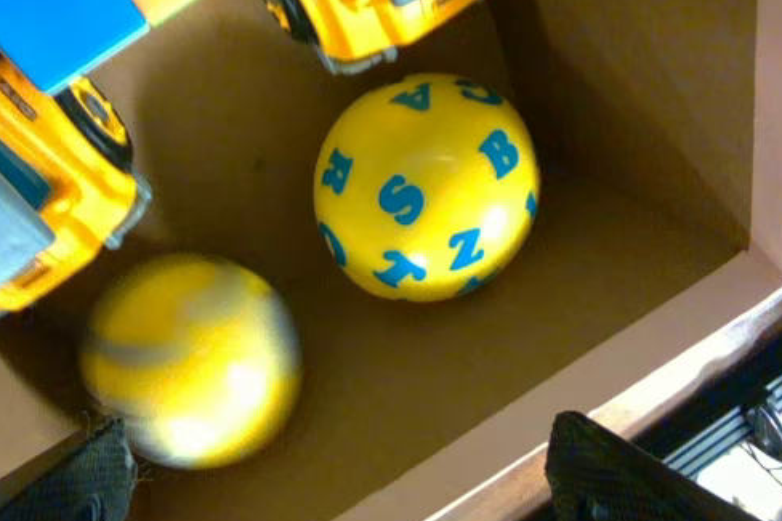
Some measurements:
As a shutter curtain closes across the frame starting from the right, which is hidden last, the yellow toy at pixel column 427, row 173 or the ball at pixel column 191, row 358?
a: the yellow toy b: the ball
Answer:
b
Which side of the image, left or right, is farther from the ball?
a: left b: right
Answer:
b
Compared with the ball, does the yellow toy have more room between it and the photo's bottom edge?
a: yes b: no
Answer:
a
